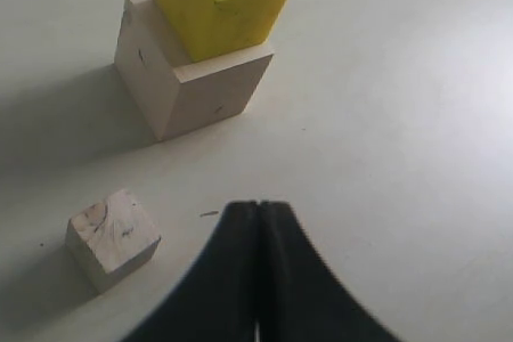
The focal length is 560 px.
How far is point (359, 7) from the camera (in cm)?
58.5
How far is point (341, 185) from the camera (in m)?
0.448
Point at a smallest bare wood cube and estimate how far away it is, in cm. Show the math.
Position in the image: (113, 239)
Edges: (78, 261), (147, 213)
Size in the image = √((147 - 78)² + (261 - 213)²) = 84 px
Actual size ≈ 5.0 cm
Depth = focal length × actual size / size in the image = 560 × 5.0 / 84 = 33.3 cm
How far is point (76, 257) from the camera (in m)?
0.346
